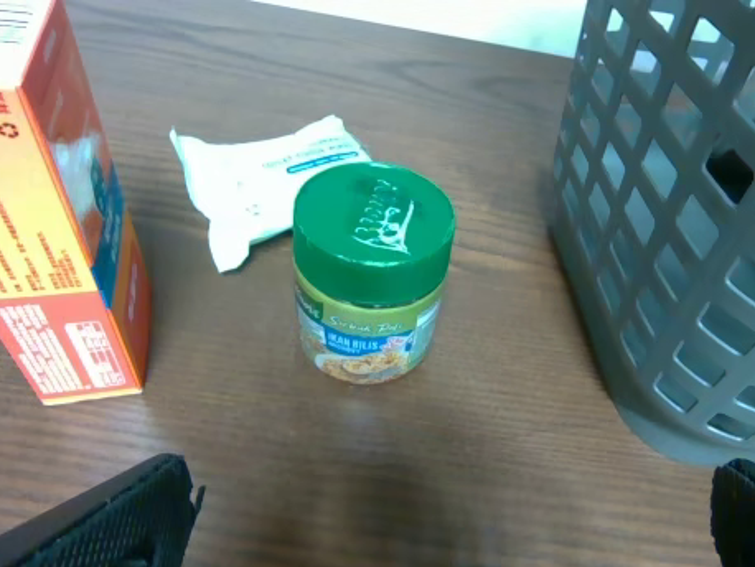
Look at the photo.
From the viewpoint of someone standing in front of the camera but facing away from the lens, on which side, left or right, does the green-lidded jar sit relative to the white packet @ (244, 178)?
Right
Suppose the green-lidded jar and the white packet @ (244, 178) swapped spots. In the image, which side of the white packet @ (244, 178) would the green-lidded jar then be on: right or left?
Left
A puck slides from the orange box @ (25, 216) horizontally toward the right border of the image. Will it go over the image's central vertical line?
Yes
